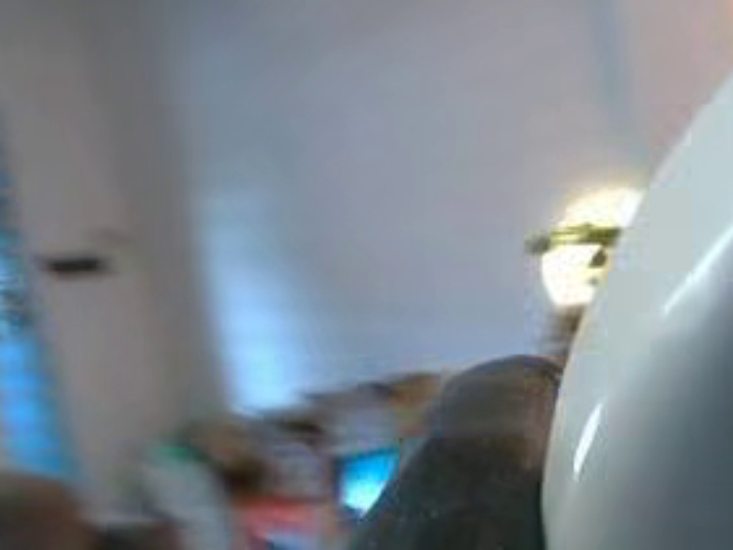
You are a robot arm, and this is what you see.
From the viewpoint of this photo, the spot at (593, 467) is 57 millimeters away.
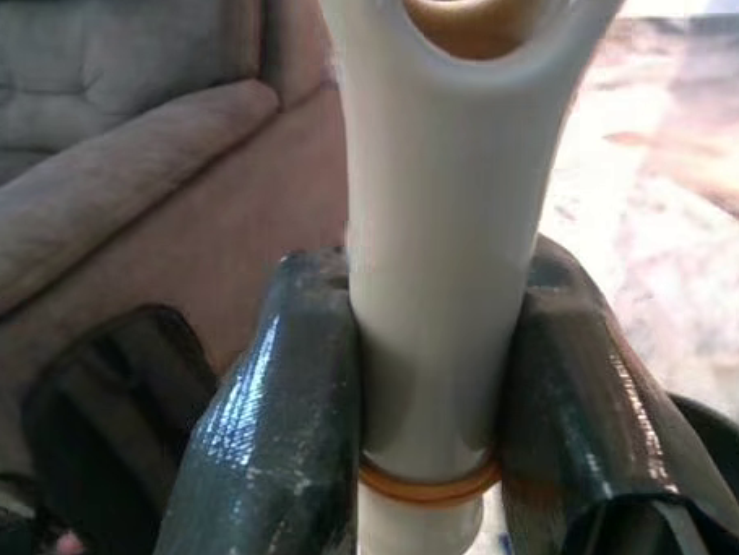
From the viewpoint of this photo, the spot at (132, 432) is 857 millimeters away.
